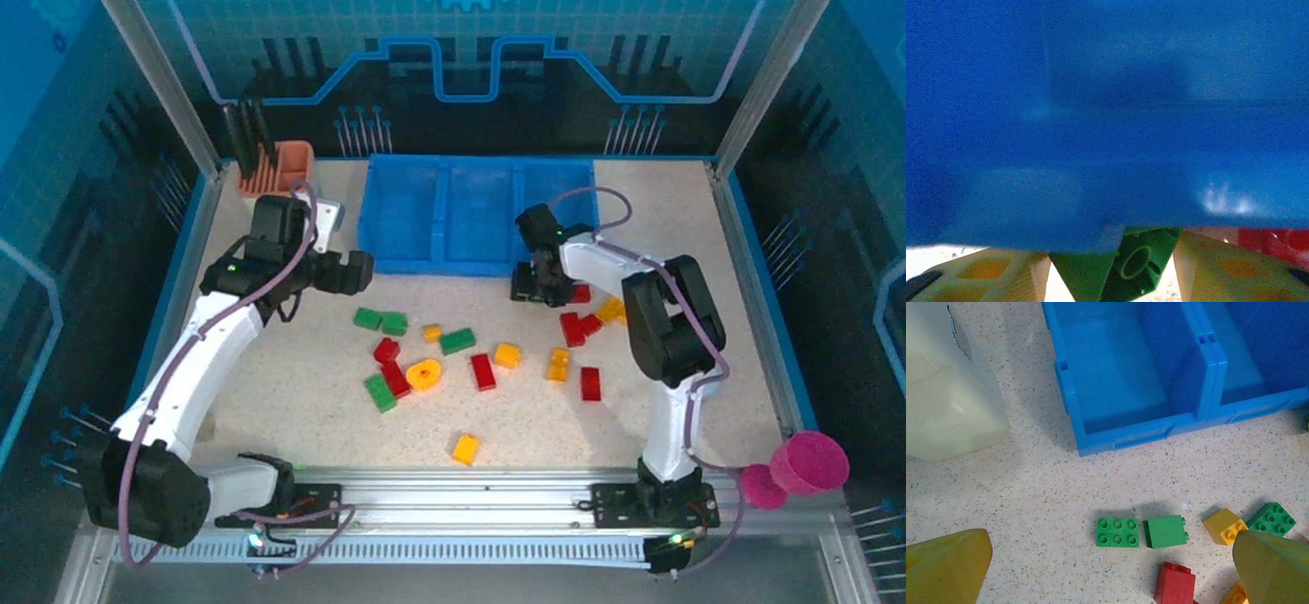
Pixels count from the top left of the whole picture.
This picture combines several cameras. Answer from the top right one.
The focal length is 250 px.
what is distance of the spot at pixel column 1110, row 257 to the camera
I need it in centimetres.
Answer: 6.9
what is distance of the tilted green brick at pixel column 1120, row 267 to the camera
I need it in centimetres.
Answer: 7.4
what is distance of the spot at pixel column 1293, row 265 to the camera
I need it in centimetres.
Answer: 6.5
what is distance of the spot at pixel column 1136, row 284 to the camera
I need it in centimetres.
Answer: 8.5
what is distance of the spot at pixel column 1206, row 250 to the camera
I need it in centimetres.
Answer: 7.3
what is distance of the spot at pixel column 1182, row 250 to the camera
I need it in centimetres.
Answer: 8.3
